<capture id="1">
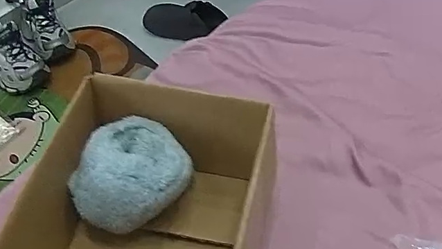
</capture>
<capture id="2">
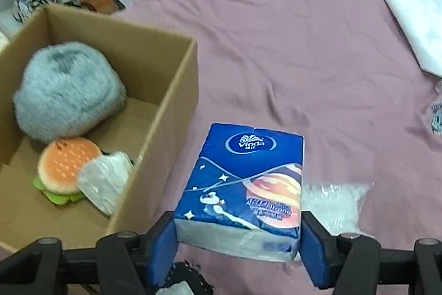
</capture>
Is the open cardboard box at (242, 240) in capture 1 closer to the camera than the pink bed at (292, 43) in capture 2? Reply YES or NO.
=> YES.
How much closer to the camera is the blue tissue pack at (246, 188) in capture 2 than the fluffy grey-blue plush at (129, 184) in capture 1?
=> 0.220 m.
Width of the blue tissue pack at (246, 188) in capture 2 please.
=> Roughly 0.045 m.
